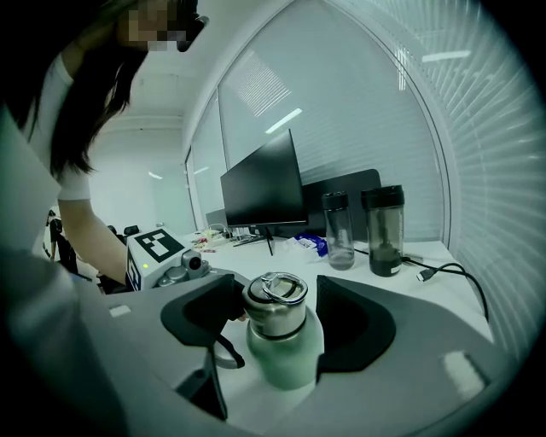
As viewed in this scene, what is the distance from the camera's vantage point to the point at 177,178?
2.420m

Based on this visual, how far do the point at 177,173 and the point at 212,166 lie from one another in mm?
1790

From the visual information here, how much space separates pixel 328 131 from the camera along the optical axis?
1.506 ft

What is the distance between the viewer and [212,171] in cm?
136.9

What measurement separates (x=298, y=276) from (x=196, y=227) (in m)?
2.963

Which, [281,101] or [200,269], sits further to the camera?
[281,101]

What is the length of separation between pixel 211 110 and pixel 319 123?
1441mm

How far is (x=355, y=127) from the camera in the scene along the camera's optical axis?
0.383 metres

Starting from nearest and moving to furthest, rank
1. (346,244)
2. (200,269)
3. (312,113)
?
(200,269), (346,244), (312,113)

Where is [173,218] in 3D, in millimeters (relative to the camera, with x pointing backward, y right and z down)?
(-2373, -2131, 111)

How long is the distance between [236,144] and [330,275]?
105.4 cm

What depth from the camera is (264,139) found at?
2.370ft

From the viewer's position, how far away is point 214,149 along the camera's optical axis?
4.092 feet

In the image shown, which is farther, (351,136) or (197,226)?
(197,226)

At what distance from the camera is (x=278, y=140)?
471 millimetres

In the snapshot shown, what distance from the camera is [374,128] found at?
0.334m

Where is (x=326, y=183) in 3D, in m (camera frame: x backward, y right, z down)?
(-0.459, 0.202, -0.110)
